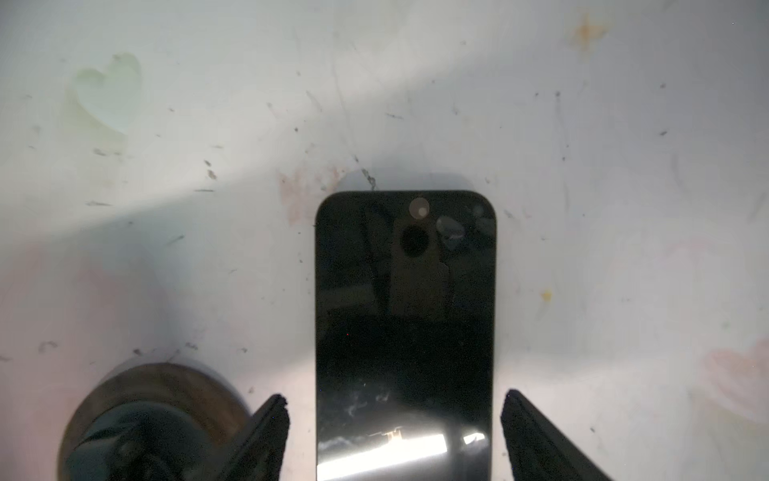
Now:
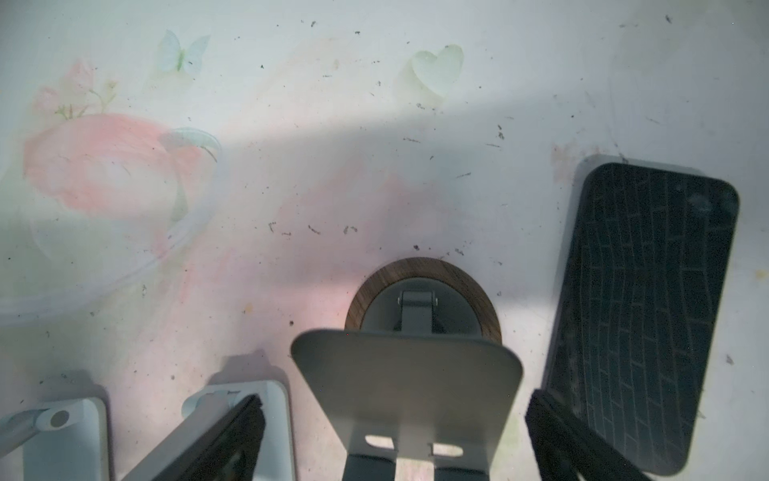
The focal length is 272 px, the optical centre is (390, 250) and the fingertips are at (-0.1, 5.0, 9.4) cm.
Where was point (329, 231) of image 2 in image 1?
[20, 354]
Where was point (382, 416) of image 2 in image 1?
out of view
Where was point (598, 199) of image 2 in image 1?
[331, 244]
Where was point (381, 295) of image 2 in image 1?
[84, 438]
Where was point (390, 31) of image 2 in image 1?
[34, 48]
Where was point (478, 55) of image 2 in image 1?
[158, 62]
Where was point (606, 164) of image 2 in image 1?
[330, 196]
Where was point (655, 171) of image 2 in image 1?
[392, 194]
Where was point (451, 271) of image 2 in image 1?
[172, 382]
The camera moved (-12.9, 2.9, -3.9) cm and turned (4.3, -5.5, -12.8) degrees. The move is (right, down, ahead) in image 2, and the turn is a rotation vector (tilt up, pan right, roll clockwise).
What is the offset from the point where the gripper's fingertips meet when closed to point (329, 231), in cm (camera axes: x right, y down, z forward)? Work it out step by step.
Same point in image 1: (20, 354)
Lens distortion: small
With the camera's turn undone = (20, 354) rotated by (-4.3, 5.5, 12.8) degrees = (66, 289)
Disparity in x = 66 - 329 = -263 px
Pixels from centre = 66 - 390 = -324 px
Depth = (focal length * move right - pixels from centre * move ahead) / disparity = (272 * (-12.9) - (-324) * (-3.9)) / (-263) = (-3508.8 - 1263.6) / (-263) = -4772.4 / (-263) = 18.1 cm
Right of the camera = (x - centre x) * depth / focal length = (329 - 390) * 18.1 / 272 = -4.1 cm
Down from the camera = (y - centre y) * depth / focal length = (231 - 250) * 18.1 / 272 = -1.3 cm
Offset = (right, down, depth) - fingertips = (-4.1, -1.3, 18.1) - (-0.1, 5.0, 9.4) = (-4.0, -6.3, 8.7) cm
Between the fingers? no
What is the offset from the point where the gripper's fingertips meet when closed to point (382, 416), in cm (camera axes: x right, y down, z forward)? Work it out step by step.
Same point in image 1: out of view, so can't triangulate
Estimated depth ~ 9.7 cm
Right of the camera ~ -0.3 cm
Down from the camera ~ 5.5 cm
Offset = (right, down, depth) - fingertips = (-0.3, 5.5, 9.7) - (-0.1, 5.0, 9.4) = (-0.2, 0.5, 0.3) cm
Between the fingers? yes
